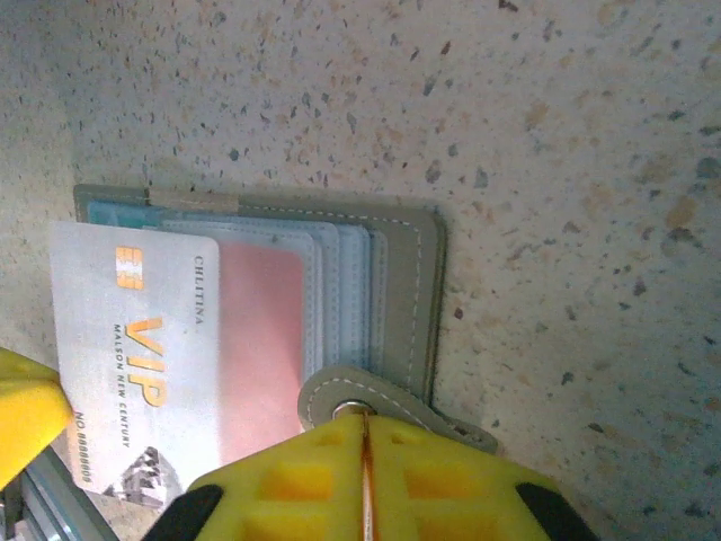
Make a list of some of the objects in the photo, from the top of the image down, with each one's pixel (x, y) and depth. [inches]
- pink card: [261, 287], 4.0 in
- white VIP card: [136, 311], 4.6 in

